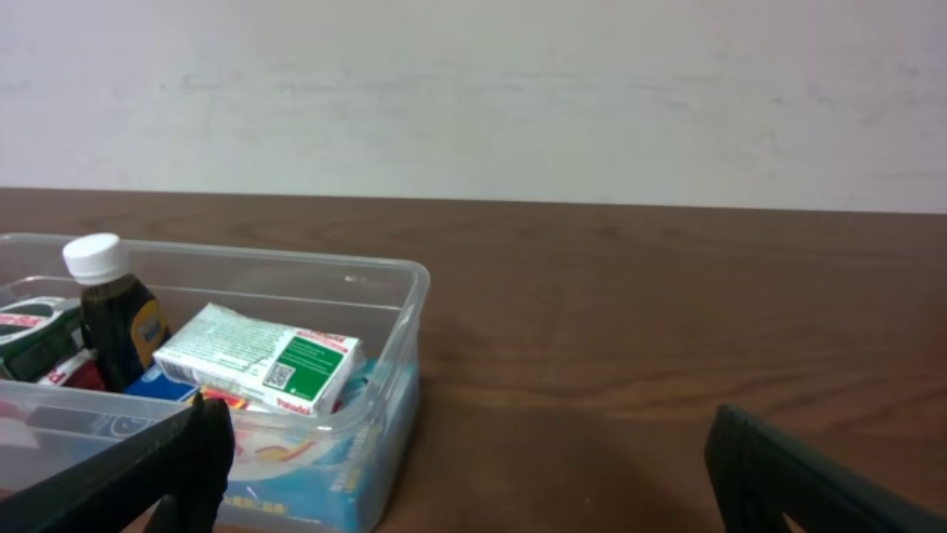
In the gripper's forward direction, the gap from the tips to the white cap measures 177 millimeters.
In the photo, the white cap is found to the left of the gripper.
